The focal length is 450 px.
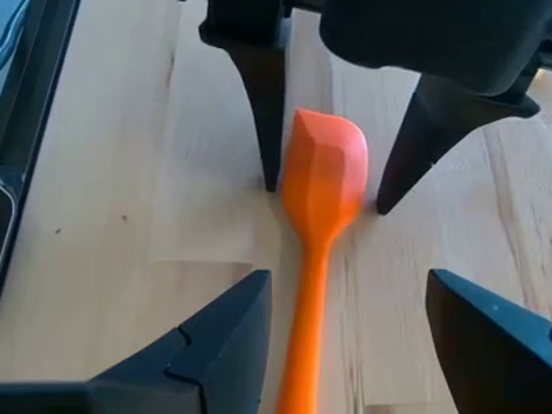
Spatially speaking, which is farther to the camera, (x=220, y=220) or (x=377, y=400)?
(x=220, y=220)

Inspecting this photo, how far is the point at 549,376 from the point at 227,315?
51mm

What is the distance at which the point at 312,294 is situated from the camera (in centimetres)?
18.3

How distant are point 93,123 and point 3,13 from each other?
7.8cm

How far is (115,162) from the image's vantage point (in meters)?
0.203

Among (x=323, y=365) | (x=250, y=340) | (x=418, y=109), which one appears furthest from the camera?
(x=323, y=365)

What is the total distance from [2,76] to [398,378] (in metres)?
0.220

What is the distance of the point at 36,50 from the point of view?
8.80 inches

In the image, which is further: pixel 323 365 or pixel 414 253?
pixel 414 253

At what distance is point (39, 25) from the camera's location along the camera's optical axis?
23.0 centimetres

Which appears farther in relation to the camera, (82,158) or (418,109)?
(82,158)

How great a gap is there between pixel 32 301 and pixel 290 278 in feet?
0.325

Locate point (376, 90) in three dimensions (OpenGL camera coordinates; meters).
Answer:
(0.054, 0.063, -0.238)

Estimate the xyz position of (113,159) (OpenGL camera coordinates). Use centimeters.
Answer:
(-7.1, 2.1, -20.4)

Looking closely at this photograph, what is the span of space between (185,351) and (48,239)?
0.143 meters

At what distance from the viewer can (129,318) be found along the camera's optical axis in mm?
176

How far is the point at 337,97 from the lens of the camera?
0.766 feet

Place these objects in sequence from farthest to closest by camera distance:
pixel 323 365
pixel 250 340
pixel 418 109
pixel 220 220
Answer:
pixel 220 220
pixel 323 365
pixel 418 109
pixel 250 340

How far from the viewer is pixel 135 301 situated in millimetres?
179

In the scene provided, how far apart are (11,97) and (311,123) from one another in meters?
0.136

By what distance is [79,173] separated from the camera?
0.199 meters

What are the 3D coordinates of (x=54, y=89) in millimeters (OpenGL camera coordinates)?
(-102, 55, -216)

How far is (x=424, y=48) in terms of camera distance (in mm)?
94
